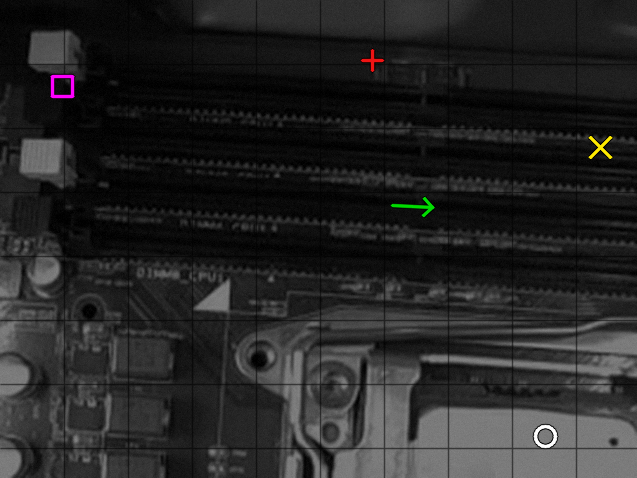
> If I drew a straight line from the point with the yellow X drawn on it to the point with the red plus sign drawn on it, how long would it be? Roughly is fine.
roughly 2 inches
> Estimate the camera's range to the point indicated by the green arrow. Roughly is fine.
roughly 7 inches
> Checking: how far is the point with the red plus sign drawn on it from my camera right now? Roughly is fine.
roughly 7 inches
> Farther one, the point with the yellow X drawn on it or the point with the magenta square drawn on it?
the point with the yellow X drawn on it
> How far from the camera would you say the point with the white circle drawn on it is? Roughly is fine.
roughly 7 inches
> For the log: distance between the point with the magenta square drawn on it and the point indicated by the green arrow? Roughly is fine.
roughly 3 inches
